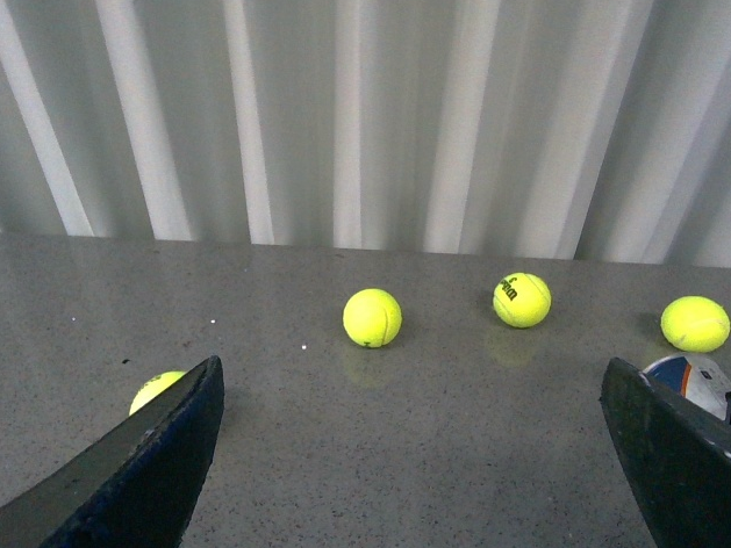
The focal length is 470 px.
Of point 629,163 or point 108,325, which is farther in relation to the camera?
point 629,163

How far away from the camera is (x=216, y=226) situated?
0.76 metres

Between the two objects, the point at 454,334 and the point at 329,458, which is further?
the point at 454,334

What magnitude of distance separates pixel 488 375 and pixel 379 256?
29.0 centimetres

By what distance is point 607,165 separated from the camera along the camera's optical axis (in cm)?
67.7

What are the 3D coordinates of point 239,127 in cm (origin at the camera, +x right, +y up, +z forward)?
(-17.5, 20.5, 64.9)

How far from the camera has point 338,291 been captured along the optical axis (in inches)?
25.29

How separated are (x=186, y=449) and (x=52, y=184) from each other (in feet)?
2.57

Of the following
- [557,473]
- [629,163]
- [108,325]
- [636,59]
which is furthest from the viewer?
[629,163]

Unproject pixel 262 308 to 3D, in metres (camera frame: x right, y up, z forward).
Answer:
(-0.133, -0.044, 0.598)

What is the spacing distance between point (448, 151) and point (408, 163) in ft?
0.20

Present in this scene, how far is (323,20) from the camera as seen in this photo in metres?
0.58

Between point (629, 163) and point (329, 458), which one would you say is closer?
point (329, 458)

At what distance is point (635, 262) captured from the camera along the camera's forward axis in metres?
0.76

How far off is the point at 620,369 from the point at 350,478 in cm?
34.1

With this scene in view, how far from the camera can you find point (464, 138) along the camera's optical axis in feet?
2.14

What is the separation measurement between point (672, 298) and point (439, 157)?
39.7cm

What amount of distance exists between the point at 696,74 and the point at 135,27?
0.71 metres

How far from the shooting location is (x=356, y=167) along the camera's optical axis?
67.7 centimetres

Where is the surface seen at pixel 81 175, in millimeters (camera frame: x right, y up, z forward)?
(-431, 149, 702)

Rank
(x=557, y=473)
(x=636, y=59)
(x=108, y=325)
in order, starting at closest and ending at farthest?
(x=557, y=473) < (x=108, y=325) < (x=636, y=59)

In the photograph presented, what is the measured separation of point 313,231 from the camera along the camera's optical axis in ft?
2.47

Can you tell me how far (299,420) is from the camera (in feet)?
1.45
